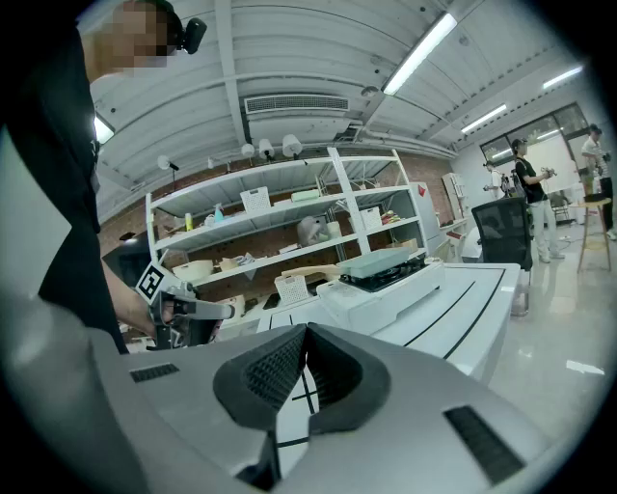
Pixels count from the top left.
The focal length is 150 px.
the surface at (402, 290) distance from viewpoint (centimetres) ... 30
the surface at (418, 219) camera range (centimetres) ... 161
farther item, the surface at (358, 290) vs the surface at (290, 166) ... surface at (290, 166)
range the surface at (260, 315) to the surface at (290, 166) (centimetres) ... 137
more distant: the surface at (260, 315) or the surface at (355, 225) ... surface at (355, 225)
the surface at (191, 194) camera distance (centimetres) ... 113
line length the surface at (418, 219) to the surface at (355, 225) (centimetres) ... 101
